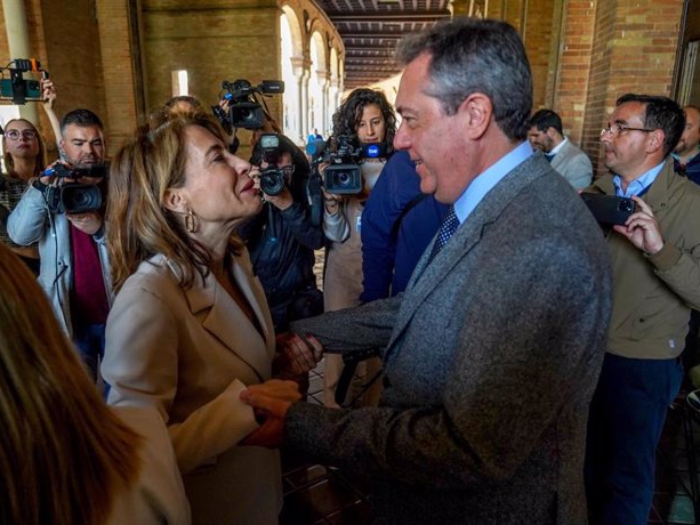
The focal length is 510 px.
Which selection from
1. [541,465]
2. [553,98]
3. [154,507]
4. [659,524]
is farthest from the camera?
[553,98]

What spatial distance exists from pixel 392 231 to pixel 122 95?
1162cm

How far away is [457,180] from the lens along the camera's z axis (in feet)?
4.12

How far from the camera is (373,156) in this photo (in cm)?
315

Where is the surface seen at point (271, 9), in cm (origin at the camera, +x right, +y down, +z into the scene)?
(-204, -653, 1319)

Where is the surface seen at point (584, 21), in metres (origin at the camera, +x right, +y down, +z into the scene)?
(2.74, -2.84, 6.11)

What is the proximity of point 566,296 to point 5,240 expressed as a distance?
326 cm

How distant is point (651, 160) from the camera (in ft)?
7.39

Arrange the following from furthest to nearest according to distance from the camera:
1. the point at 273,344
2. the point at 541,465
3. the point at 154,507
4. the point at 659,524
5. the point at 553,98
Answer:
the point at 553,98 → the point at 659,524 → the point at 273,344 → the point at 541,465 → the point at 154,507

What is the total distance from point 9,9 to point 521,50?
417 inches

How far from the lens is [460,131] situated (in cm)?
119

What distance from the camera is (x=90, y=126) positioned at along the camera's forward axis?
3000mm

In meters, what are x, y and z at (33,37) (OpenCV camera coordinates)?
(-6.13, -4.37, 9.76)

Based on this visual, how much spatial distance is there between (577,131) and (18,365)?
6.56 metres

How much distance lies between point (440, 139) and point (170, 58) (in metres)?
14.1

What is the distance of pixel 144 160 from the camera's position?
5.04 ft

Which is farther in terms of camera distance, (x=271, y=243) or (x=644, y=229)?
(x=271, y=243)

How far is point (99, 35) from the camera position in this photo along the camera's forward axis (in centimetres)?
1194

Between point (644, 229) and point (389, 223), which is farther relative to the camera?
point (389, 223)

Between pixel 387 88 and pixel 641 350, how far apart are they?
3536cm

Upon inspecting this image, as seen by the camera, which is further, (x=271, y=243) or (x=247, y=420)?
(x=271, y=243)

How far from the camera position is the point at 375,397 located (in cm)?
339

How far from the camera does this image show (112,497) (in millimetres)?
787
